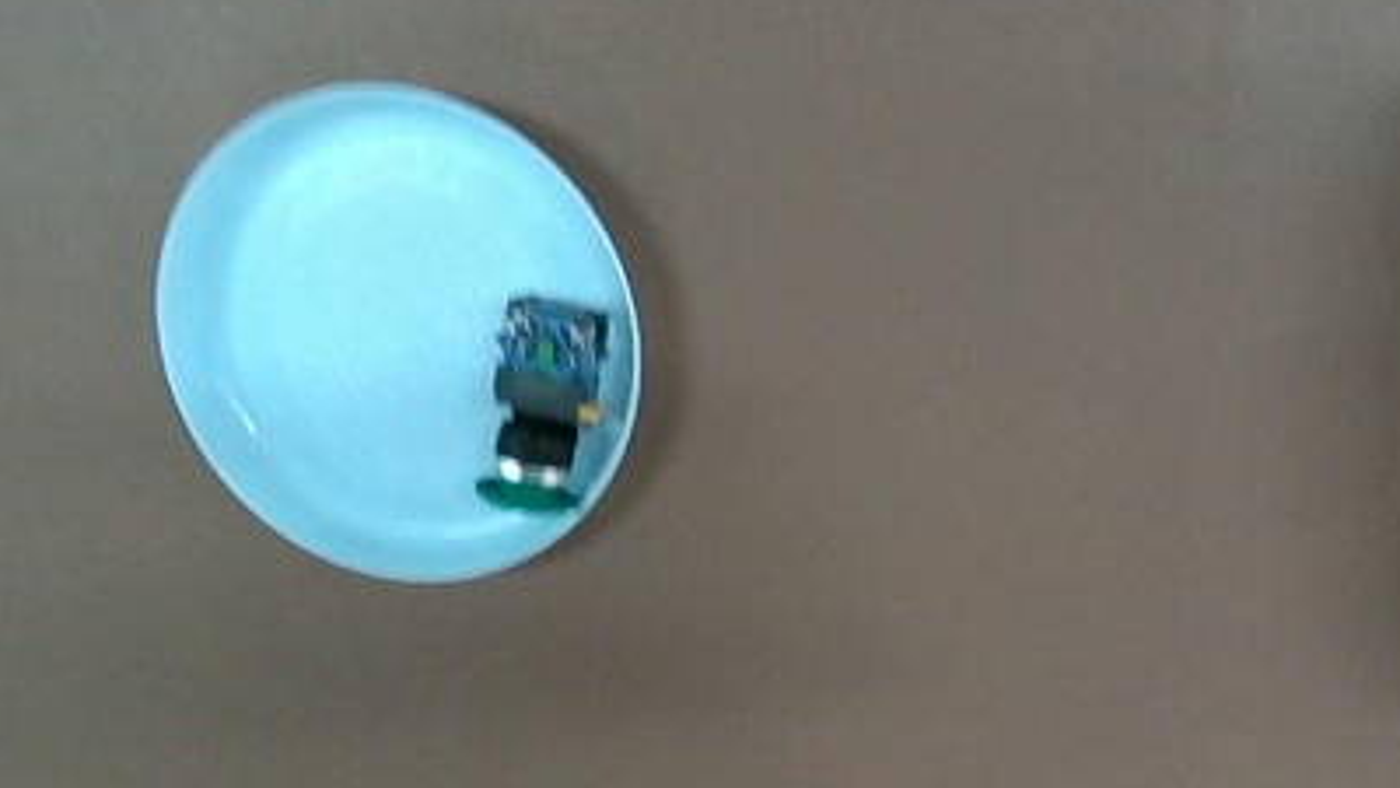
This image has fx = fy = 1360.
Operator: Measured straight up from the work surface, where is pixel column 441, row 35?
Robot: Its height is 0 mm.
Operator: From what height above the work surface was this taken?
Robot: It's 512 mm up.
